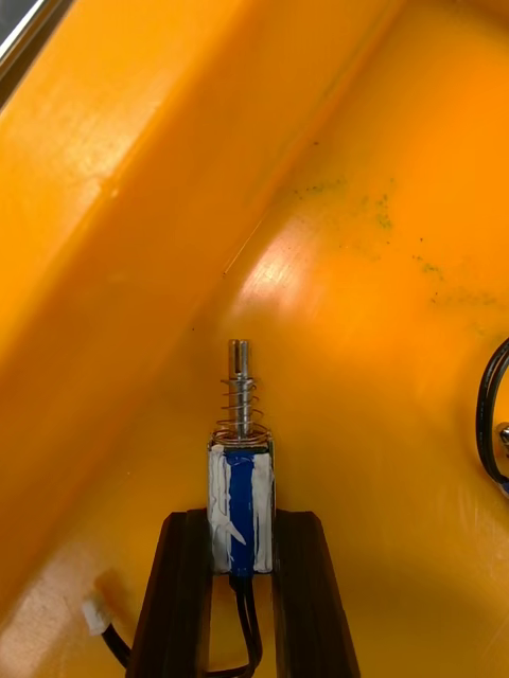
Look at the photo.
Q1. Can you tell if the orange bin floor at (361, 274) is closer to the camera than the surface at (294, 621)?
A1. no

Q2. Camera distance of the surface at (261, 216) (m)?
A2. 0.108

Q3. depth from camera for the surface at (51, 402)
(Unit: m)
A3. 0.065

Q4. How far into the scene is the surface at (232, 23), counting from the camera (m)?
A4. 0.046

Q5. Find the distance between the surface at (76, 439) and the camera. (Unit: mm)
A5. 86

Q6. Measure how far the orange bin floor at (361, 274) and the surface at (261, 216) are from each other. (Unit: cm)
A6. 3.0

